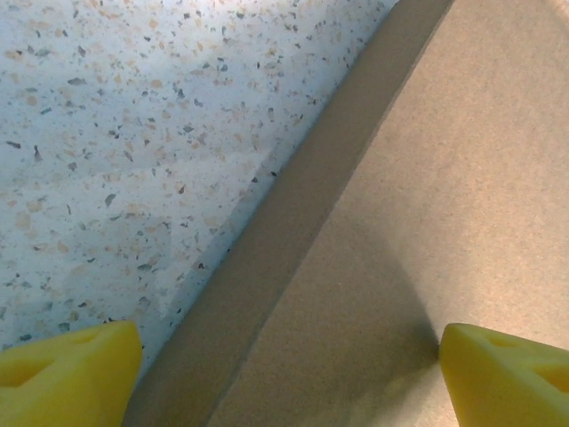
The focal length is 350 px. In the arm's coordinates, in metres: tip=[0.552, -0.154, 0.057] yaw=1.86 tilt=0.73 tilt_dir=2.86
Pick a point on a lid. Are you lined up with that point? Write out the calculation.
Lid: at (462, 178)
Going straight down, the gripper lands at: (289, 340)
Offset right in the image: about 0.053 m
Offset up in the image: about 0.047 m
Image right, in the arm's axes = (cos(yaw), sin(yaw)) = (cos(1.86), sin(1.86)) = (-0.285, 0.958)
Image up, in the arm's axes = (-sin(yaw), cos(yaw)) = (-0.958, -0.285)
Move = offset right * image right + offset up * image up = 0.053 * (-0.285, 0.958) + 0.047 * (-0.958, -0.285) = (-0.060, 0.037) m
Target = tip + move = (0.552, -0.154) + (-0.060, 0.037) = (0.492, -0.117) m
Length of the move = sqrt((-0.060)^2 + 0.037^2) = 0.070 m
Lined up (within 0.02 m)? 0.070 >= 0.02, so no
